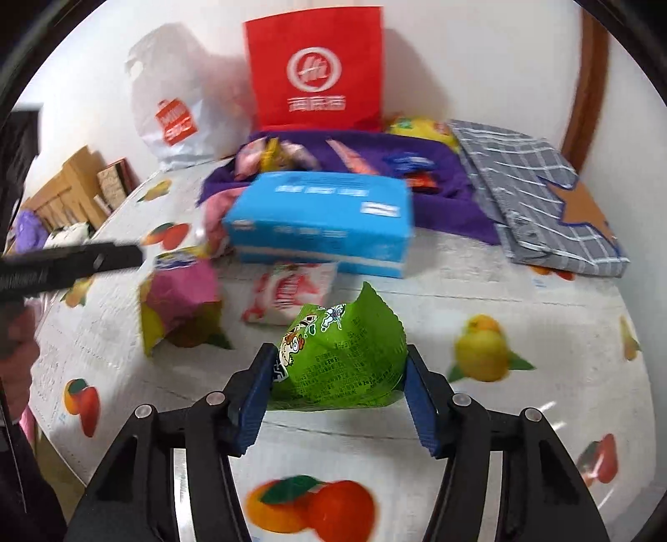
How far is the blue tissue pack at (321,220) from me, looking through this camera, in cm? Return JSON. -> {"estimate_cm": 19.1}
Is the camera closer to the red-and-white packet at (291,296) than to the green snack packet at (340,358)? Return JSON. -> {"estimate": false}
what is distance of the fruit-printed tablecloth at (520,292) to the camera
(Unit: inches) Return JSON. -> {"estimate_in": 8.3}
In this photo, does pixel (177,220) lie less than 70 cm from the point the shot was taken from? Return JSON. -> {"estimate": true}
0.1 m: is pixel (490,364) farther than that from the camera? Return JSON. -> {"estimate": true}
